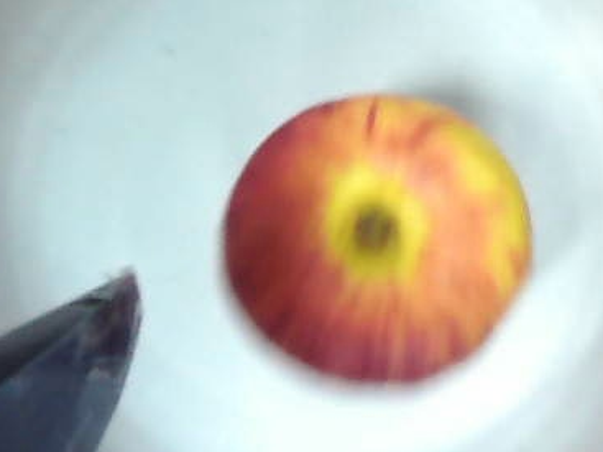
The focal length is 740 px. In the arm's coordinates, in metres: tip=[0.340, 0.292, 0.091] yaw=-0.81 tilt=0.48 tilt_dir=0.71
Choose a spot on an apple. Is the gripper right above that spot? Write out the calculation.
Apple: at (375, 237)
Going straight down, the gripper lands at: (398, 289)
Gap right in the picture ≈ -0.005 m
Gap up in the picture ≈ 0.011 m
Picture right, in the arm's axes = (cos(yaw), sin(yaw)) = (cos(-0.81), sin(-0.81)) = (0.689, -0.724)
Picture up, in the arm's axes = (-sin(yaw), cos(yaw)) = (0.724, 0.689)
Move = gap right × picture right + gap up × picture up = -0.005 × (0.689, -0.724) + 0.011 × (0.724, 0.689) = (0.005, 0.011) m
New position = tip + move = (0.340, 0.292) + (0.005, 0.011) = (0.345, 0.303) m
Distance to move = √(0.005² + 0.011²) = 0.012 m
Lined up (within 0.02 m)? 0.012 < 0.02, so yes
